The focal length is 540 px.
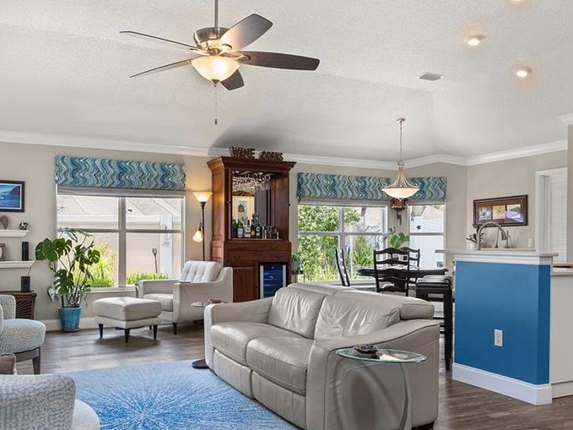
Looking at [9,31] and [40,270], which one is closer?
[9,31]

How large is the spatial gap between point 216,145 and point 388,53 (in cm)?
295

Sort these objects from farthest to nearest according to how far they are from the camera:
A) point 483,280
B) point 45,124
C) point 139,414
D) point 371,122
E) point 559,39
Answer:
point 371,122
point 45,124
point 559,39
point 483,280
point 139,414

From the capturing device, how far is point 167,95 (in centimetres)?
624

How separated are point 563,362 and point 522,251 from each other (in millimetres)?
906

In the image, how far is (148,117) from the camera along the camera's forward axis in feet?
21.6

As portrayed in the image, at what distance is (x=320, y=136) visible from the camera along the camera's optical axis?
7.90m

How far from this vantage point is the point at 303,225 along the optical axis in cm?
864

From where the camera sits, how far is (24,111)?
6.05 metres

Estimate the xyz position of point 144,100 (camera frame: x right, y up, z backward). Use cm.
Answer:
(-165, 133, -622)

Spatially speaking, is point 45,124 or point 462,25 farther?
point 45,124

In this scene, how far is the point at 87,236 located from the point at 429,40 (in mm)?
4712

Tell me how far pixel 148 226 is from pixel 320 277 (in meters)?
2.94

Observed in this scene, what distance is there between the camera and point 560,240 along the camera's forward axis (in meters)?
7.80

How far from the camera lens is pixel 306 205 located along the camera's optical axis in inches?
342

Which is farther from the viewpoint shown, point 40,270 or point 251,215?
point 251,215

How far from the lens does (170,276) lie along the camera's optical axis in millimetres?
7539

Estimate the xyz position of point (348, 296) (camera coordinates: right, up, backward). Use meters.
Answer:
(0.44, -0.59, -3.89)

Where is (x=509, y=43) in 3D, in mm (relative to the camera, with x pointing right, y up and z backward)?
(2128, 1639, -5422)

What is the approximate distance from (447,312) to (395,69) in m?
2.71

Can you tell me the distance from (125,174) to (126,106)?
1096 mm

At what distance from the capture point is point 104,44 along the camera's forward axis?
5.13 metres

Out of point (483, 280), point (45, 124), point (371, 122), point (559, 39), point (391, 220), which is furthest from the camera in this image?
point (391, 220)
